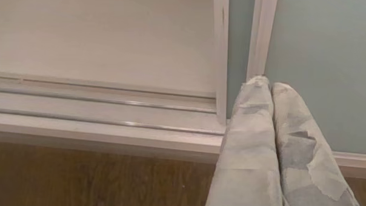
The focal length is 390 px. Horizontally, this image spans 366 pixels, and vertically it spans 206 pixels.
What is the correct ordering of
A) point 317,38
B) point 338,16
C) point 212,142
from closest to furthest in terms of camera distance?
point 338,16, point 317,38, point 212,142

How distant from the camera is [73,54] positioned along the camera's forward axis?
0.751m

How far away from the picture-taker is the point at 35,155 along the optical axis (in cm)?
74.6

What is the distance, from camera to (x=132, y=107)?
70.1 centimetres

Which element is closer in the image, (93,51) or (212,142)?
(212,142)

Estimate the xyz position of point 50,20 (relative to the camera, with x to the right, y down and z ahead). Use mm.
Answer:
(-250, -158, 789)

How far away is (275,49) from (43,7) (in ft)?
1.834

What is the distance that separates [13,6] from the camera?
31.82 inches

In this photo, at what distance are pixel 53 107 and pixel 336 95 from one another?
1.577 feet

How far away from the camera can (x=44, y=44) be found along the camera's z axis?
2.508 feet

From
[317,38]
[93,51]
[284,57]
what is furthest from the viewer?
[93,51]

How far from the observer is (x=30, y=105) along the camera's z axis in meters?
0.717

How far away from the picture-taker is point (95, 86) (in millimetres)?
722

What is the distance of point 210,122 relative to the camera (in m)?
0.678

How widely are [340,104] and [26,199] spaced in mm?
550

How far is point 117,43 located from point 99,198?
28.5cm

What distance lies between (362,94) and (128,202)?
0.434 m

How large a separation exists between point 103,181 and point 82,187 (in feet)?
0.119

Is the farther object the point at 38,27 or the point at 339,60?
the point at 38,27

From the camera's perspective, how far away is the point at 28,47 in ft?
2.512

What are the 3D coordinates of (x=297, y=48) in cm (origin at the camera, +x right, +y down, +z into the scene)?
(11.9, -5.7, 39.3)

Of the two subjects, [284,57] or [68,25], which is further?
[68,25]

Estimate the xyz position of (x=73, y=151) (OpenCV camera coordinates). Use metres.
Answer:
(-0.196, 0.089, 0.743)
